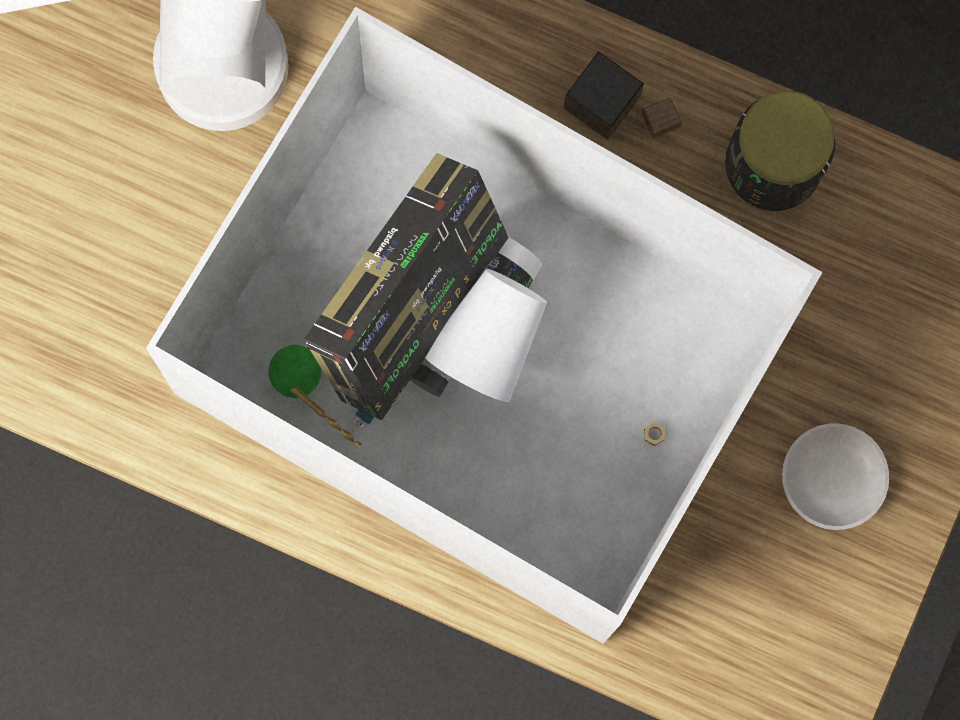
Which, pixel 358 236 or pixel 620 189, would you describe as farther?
pixel 358 236

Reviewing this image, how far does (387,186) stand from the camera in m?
2.279

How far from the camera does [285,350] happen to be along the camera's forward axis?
2220mm

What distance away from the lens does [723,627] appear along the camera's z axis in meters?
2.227

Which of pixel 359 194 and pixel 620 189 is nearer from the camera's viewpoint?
pixel 620 189

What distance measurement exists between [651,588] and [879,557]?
186mm

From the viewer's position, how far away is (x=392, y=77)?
2.200 metres

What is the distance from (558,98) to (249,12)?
1.118 feet

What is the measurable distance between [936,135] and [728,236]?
3.428ft

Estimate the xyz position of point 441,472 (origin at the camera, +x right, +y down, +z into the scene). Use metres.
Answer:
(-0.031, 0.091, 2.241)

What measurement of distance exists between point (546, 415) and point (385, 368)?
0.195m

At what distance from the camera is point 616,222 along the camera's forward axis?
2.239 meters

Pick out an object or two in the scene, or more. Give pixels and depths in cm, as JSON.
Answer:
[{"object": "block", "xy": [603, 95], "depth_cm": 225.0}, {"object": "nut", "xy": [657, 427], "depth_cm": 224.2}]

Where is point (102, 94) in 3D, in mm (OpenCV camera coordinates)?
(-311, -219, 2292)

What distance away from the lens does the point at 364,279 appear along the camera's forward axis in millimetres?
2085

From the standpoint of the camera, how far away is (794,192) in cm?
221.4

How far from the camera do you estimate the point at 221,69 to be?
7.053ft
